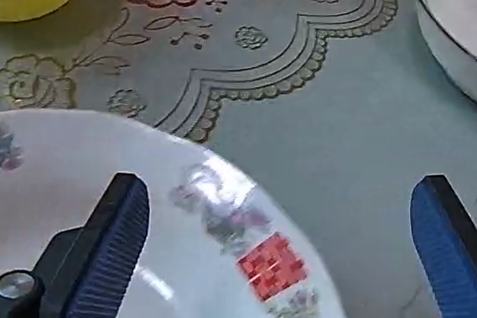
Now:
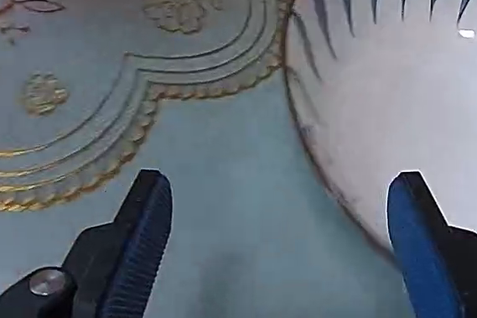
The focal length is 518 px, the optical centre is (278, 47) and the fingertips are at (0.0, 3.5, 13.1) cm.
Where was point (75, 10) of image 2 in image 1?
out of view
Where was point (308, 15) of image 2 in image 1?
out of view
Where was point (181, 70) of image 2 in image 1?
[334, 22]
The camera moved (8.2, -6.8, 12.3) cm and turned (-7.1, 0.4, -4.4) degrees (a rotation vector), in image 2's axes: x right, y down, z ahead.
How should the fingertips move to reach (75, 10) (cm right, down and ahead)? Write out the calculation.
Same point in image 1: out of view, so can't triangulate
Estimated depth ≈ 23.2 cm
Right of the camera ≈ -9.7 cm
Down from the camera ≈ -1.8 cm
Offset = (right, down, depth) - fingertips = (-9.7, -1.8, 23.2) - (0.0, 3.5, 13.1) = (-9.7, -5.3, 10.1) cm
Between the fingers? no
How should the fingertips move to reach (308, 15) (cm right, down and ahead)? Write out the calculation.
Same point in image 1: out of view, so can't triangulate
Estimated depth ≈ 19.8 cm
Right of the camera = (x - centre x) * depth / focal length = (308 - 278) * 19.8 / 518 = 1.1 cm
Down from the camera = (y - centre y) * depth / focal length = (15 - 47) * 19.8 / 518 = -1.2 cm
Offset = (right, down, depth) - fingertips = (1.1, -1.2, 19.8) - (0.0, 3.5, 13.1) = (1.1, -4.7, 6.7) cm
Between the fingers? no
